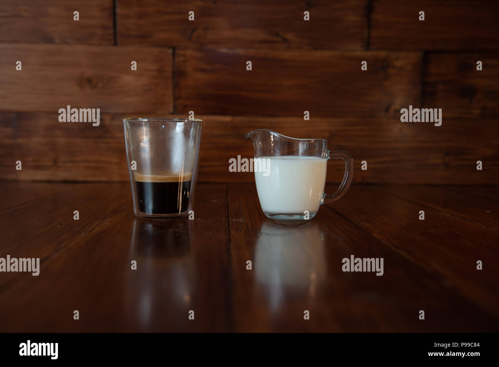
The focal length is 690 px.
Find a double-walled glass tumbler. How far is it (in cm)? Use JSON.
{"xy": [162, 165], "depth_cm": 65.3}
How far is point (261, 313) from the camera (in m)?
0.438
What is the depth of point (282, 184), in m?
0.658
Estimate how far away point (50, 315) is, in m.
0.434
